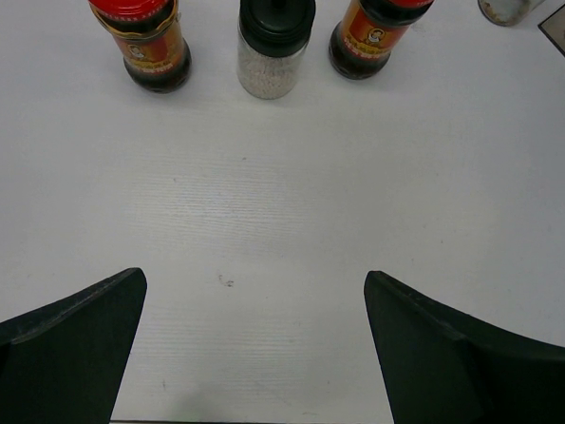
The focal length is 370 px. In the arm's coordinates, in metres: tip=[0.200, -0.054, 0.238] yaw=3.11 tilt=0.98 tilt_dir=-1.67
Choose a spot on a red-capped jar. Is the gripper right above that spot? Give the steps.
Red-capped jar: at (142, 26)
Spot straight below the gripper: (240, 271)
Error right in the image ≈ -0.077 m
Error up in the image ≈ 0.178 m
Image right, in the arm's axes = (cos(yaw), sin(yaw)) = (cos(3.11), sin(3.11)) = (-1.000, 0.032)
Image up, in the arm's axes = (-sin(yaw), cos(yaw)) = (-0.032, -1.000)
Move = error right × image right + error up × image up = -0.077 × (-1.000, 0.032) + 0.178 × (-0.032, -1.000) = (0.071, -0.180) m
New position = tip + move = (0.200, -0.054) + (0.071, -0.180) = (0.271, -0.234) m
Length of the move = √(0.071² + (-0.180)²) = 0.193 m
Lined up (within 0.02 m)? 0.193 ≥ 0.02, so no
